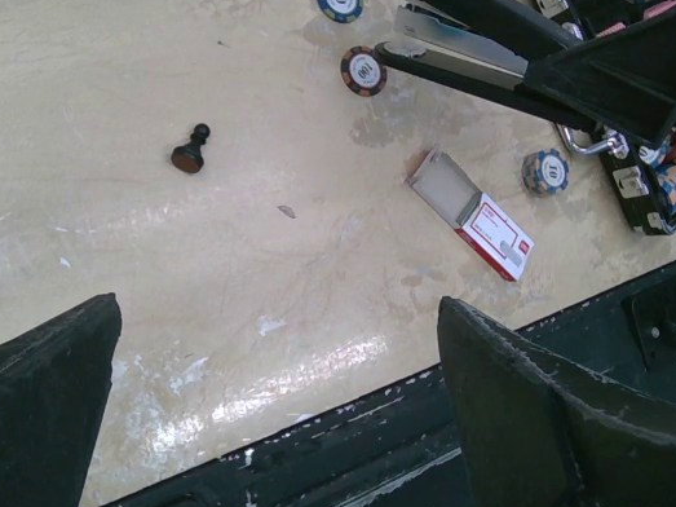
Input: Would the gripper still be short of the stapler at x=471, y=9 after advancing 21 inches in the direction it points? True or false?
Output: False
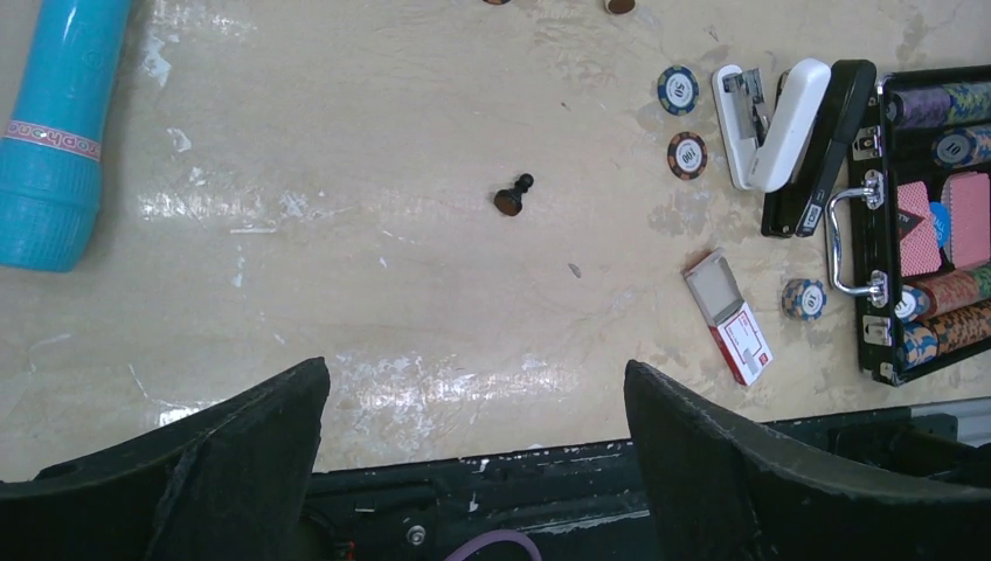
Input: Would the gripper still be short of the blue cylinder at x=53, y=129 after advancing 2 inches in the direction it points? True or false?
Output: True
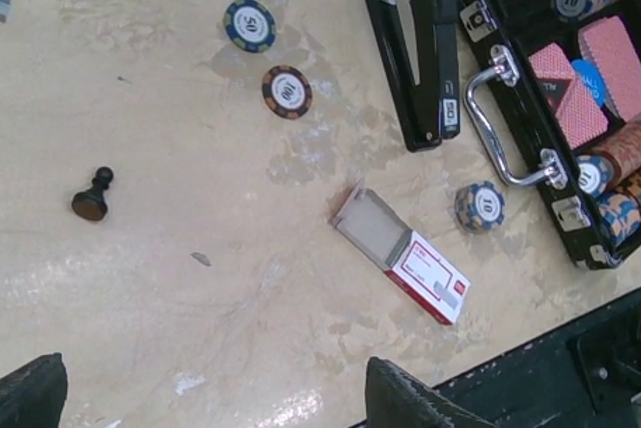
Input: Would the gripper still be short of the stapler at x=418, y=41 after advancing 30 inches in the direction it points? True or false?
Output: False
